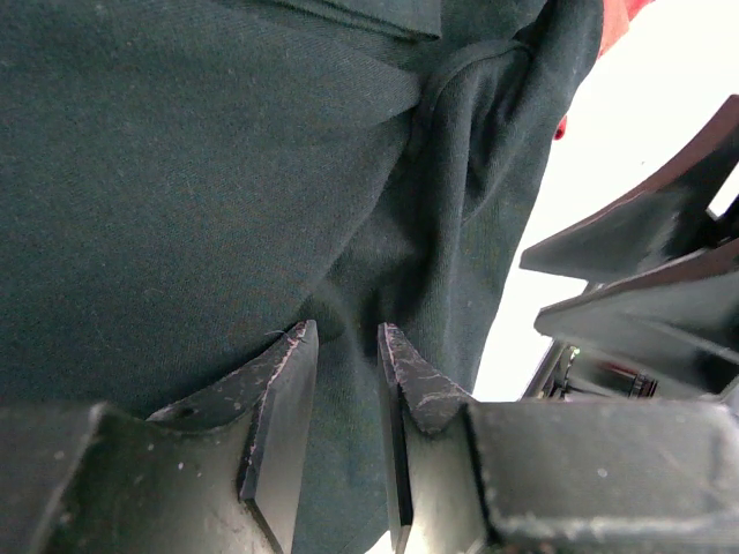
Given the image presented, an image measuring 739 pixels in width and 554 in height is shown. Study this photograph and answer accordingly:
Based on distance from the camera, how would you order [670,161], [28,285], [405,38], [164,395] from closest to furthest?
[28,285], [164,395], [405,38], [670,161]

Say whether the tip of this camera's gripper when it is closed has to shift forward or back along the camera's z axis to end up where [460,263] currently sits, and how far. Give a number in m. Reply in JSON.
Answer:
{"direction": "forward", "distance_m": 0.056}

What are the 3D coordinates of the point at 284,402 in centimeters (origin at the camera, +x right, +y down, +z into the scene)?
(-1.6, 2.6, 9.8)

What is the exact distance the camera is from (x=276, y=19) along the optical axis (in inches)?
4.43

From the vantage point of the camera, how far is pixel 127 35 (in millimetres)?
86

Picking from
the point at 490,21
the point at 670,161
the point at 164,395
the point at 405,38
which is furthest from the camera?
the point at 670,161

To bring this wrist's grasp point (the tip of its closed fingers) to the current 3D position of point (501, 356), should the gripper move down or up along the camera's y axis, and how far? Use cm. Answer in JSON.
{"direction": "down", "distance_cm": 3.2}

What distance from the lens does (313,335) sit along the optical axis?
144 millimetres

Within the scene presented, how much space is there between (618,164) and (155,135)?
403 mm

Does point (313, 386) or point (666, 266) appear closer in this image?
point (313, 386)

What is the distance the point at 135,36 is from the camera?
8.8cm

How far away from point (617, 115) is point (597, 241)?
183mm

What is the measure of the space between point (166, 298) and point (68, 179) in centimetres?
3.3

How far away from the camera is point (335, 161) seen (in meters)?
0.14

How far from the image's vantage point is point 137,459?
0.140 ft

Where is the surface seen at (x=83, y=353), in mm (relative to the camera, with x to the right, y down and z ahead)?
(-59, 15, 96)

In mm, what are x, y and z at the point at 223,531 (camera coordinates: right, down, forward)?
(-20, 37, 66)

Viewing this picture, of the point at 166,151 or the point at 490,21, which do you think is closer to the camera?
the point at 166,151

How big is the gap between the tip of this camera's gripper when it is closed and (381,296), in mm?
28

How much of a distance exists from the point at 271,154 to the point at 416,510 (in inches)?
3.67

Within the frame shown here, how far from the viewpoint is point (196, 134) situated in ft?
0.34

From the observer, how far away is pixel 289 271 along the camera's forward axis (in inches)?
5.24

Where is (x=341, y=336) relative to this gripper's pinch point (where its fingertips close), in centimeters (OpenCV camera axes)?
(-0.2, 0.3, 1.4)

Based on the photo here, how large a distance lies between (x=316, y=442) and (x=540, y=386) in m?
0.27

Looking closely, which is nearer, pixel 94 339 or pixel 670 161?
pixel 94 339

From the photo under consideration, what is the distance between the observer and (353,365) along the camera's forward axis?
17.2cm
